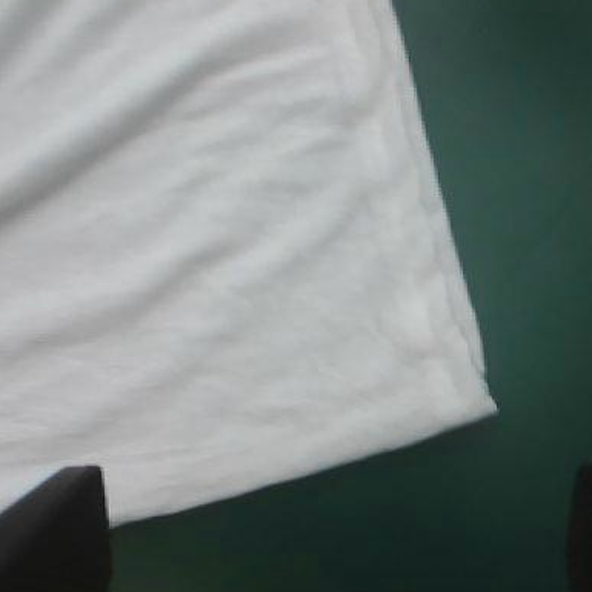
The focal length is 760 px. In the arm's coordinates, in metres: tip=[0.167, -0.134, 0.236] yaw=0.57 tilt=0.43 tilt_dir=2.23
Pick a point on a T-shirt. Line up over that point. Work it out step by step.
T-shirt: pixel (152, 256)
Where the gripper would land: (360, 430)
Error right in the picture ~ -0.075 m
Error up in the picture ~ 0.067 m
Picture right, in the arm's axes = (cos(yaw), sin(yaw)) = (cos(0.57), sin(0.57)) = (0.842, 0.540)
Picture up, in the arm's axes = (-sin(yaw), cos(yaw)) = (-0.540, 0.842)
Move = error right * picture right + error up * picture up = -0.075 * (0.842, 0.540) + 0.067 * (-0.540, 0.842) = (-0.099, 0.016) m
Target = tip + move = (0.167, -0.134) + (-0.099, 0.016) = (0.068, -0.118) m
Length of the move = sqrt((-0.099)**2 + 0.016**2) = 0.100 m
Lined up to begin with (within 0.02 m)? 0.100 >= 0.02, so no
